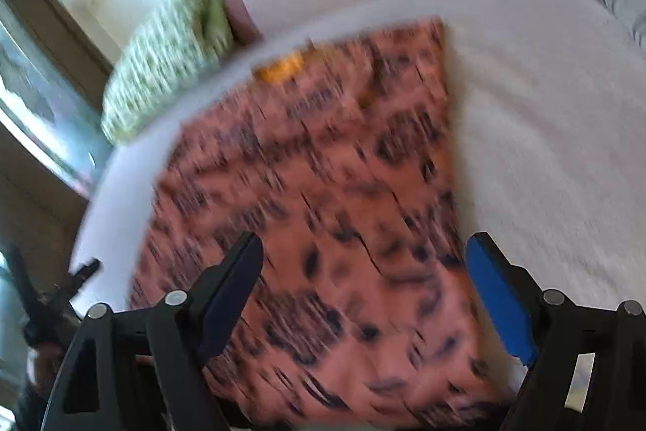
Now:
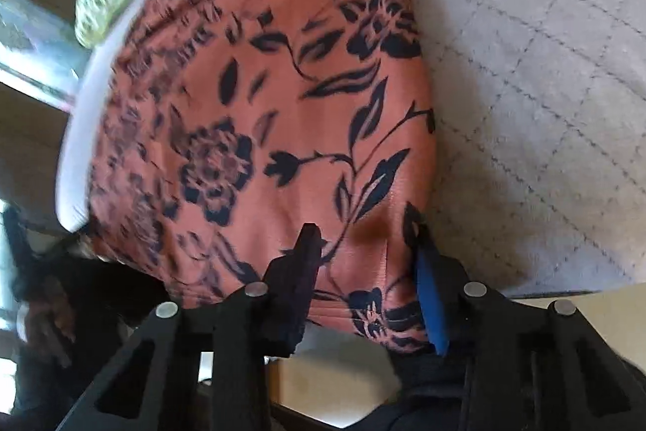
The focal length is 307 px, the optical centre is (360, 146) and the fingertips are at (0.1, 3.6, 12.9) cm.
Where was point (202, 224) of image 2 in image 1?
[289, 364]
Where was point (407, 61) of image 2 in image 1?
[456, 269]
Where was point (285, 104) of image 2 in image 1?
[367, 292]
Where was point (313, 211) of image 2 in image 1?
[393, 363]
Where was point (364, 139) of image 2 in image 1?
[430, 320]
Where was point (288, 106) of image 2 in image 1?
[370, 293]
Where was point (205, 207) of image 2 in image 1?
[292, 352]
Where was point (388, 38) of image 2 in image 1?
[442, 251]
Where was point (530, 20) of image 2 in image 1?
[538, 235]
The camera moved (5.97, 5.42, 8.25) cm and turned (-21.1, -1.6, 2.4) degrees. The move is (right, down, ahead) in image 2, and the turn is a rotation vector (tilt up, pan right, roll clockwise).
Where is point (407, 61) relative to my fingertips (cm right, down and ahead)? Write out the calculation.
Match in image 1: (456, 269)
Lens distortion: too large to triangulate
Depth by eye ≈ 14.4 cm
Right of the camera = (x − centre x) × depth ÷ focal length = (407 − 360) × 14.4 ÷ 307 = 2.2 cm
Down from the camera = (y − centre y) × depth ÷ focal length = (61 − 146) × 14.4 ÷ 307 = -4.0 cm
From the fingertips = (right, down, depth) − fingertips = (2.2, -4.0, 14.4) − (0.1, 3.6, 12.9) = (2.1, -7.6, 1.5) cm
Would closing now pinch that exact spot? no
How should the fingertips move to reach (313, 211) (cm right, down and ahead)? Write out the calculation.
Match in image 1: (393, 363)
Lens distortion: too large to triangulate
Depth by eye ≈ 14.2 cm
Right of the camera = (x − centre x) × depth ÷ focal length = (313 − 360) × 14.2 ÷ 307 = -2.2 cm
Down from the camera = (y − centre y) × depth ÷ focal length = (211 − 146) × 14.2 ÷ 307 = 3.0 cm
From the fingertips = (right, down, depth) − fingertips = (-2.2, 3.0, 14.2) − (0.1, 3.6, 12.9) = (-2.3, -0.6, 1.3) cm
Would closing now pinch that exact spot? maybe
